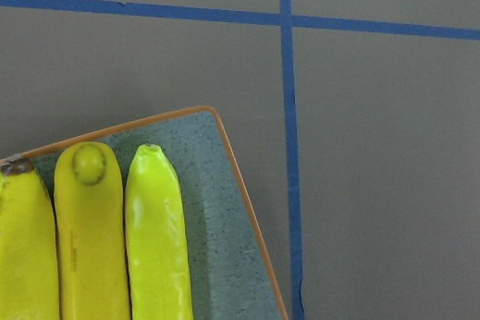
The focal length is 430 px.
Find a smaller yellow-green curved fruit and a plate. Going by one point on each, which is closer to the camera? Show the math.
Smaller yellow-green curved fruit: at (88, 179), depth ≈ 23.0 cm
Plate: at (232, 274), depth ≈ 26.9 cm
Comparison: 23.0 < 26.9
Closer to the camera: smaller yellow-green curved fruit
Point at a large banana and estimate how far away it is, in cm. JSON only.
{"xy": [18, 267], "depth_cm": 21.7}
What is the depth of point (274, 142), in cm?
34.2
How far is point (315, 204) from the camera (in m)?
0.344
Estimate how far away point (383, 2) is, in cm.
38.6
